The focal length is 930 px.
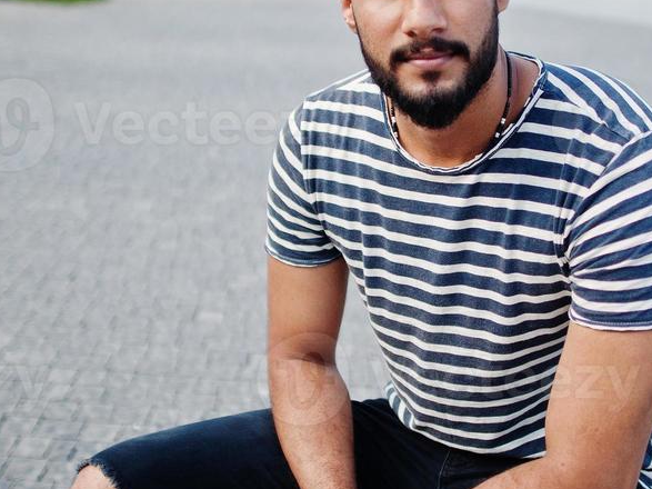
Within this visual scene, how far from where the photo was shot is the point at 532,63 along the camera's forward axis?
204 centimetres

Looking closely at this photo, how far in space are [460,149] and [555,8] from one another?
787 inches

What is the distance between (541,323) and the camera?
1993 mm

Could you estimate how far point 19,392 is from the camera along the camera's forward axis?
417cm

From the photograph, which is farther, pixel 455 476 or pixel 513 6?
pixel 513 6

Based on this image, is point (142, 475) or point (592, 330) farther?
point (142, 475)

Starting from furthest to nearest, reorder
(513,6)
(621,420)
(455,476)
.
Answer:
(513,6), (455,476), (621,420)

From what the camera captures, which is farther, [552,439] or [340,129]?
[340,129]

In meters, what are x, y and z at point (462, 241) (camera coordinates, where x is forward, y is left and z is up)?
(2.01, -0.30, 0.01)

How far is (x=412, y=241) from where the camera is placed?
2.06 metres

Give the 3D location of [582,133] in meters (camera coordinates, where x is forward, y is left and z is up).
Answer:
(1.88, -0.53, 0.23)

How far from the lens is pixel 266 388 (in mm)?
4252

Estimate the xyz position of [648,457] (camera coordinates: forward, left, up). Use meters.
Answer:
(2.09, -0.72, -0.47)

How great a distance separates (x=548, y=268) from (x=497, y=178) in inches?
8.5

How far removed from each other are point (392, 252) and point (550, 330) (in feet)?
1.26

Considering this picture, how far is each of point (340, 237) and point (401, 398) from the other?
0.45 meters

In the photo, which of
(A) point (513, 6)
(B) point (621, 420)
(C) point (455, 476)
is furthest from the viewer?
(A) point (513, 6)

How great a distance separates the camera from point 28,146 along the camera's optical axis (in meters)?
7.97

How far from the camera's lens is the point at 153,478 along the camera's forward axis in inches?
86.1

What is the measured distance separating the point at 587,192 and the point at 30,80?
30.9ft

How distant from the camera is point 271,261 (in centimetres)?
241

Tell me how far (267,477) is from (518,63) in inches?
44.3

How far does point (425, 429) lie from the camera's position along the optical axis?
222cm
